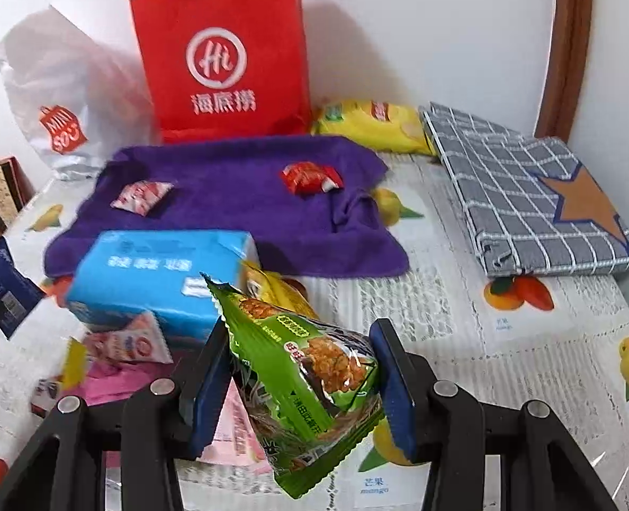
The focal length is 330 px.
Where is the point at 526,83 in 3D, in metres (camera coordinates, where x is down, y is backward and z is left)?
(-0.311, -0.447, -0.396)

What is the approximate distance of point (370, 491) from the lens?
16.2cm

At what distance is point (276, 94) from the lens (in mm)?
383

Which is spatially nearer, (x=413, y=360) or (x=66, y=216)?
(x=413, y=360)

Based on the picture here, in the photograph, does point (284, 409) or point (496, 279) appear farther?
point (496, 279)

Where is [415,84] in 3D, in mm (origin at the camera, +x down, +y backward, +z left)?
(-287, -480, -174)

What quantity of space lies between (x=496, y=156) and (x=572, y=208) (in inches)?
5.56

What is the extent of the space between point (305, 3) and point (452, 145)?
31.3 centimetres

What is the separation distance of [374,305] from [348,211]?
93mm

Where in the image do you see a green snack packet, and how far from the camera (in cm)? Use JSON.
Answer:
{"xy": [303, 375], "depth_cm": 8.6}

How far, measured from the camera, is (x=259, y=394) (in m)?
0.09

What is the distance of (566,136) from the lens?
448mm

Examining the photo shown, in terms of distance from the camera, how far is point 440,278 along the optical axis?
0.934ft

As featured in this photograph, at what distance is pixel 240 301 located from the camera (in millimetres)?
109

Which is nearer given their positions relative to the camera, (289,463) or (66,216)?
(289,463)

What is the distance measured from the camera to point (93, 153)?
41.4 centimetres

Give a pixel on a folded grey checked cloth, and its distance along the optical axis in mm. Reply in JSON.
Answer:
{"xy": [526, 195], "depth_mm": 343}

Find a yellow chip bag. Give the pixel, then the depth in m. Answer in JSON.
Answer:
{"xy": [372, 124], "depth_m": 0.437}

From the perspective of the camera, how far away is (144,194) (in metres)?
0.36

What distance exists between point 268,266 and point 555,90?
58.3cm
